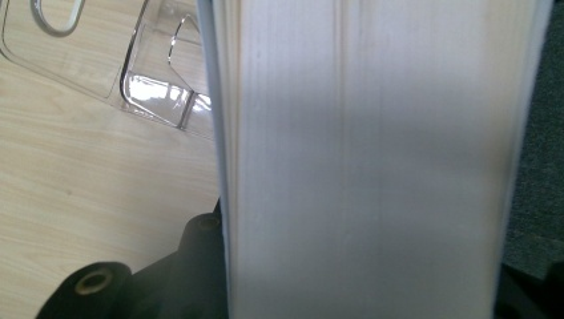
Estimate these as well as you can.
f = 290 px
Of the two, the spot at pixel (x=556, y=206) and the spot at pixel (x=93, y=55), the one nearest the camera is the spot at pixel (x=93, y=55).
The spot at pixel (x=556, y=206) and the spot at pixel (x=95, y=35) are 1326 mm apart.
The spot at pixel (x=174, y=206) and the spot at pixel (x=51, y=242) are 148 mm apart.
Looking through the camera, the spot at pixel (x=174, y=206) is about 319 mm away.
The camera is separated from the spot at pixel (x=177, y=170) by 322 mm.
